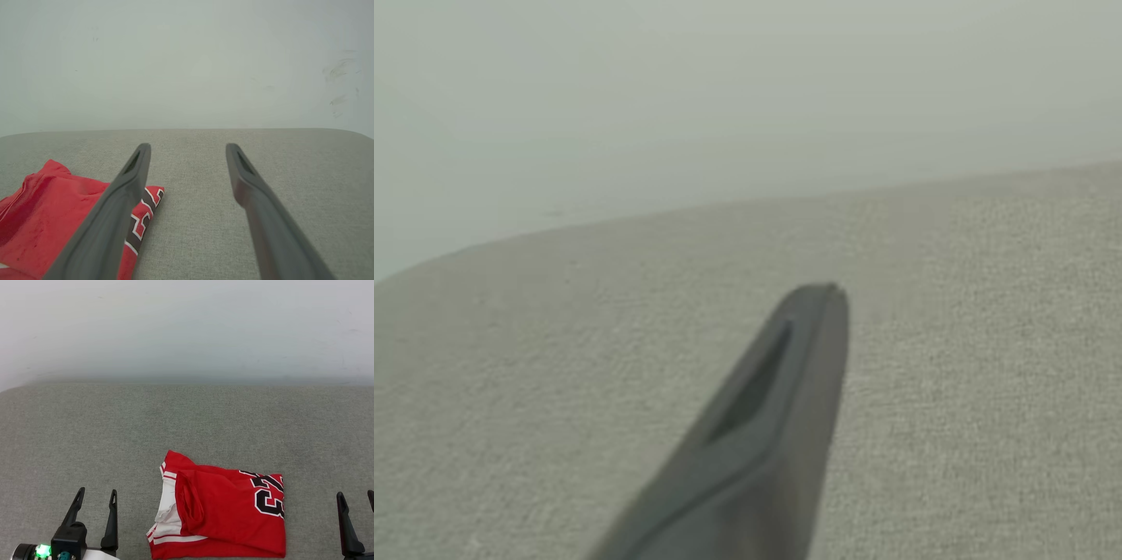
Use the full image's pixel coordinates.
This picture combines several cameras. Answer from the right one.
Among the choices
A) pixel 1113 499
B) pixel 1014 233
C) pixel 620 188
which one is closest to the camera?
pixel 1113 499

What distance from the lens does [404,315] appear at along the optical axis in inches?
21.03

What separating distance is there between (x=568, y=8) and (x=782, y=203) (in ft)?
0.851

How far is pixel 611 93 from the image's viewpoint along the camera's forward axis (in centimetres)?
72.3

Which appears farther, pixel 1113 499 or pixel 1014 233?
pixel 1014 233

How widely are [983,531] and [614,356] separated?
0.635 feet

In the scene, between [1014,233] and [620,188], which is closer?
[1014,233]

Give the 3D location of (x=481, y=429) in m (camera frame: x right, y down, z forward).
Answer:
(-0.093, 0.054, 0.398)

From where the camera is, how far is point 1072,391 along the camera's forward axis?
0.304m

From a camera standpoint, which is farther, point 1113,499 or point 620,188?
point 620,188

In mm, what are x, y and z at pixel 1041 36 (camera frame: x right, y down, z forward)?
(189, -164, 604)

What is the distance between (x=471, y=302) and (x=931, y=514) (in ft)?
0.992

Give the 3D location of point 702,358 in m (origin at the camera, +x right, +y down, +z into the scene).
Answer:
(-0.016, 0.030, 0.392)

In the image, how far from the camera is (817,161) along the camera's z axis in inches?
27.62

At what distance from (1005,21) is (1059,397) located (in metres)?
0.376

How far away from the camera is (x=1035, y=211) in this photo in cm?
43.3

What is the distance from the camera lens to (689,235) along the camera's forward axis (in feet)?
1.696

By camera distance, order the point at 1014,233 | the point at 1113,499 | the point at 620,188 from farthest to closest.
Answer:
the point at 620,188 > the point at 1014,233 > the point at 1113,499

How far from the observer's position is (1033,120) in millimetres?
635

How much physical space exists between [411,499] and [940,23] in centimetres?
41.9

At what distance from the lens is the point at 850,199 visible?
50.6 centimetres

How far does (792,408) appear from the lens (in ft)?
0.295
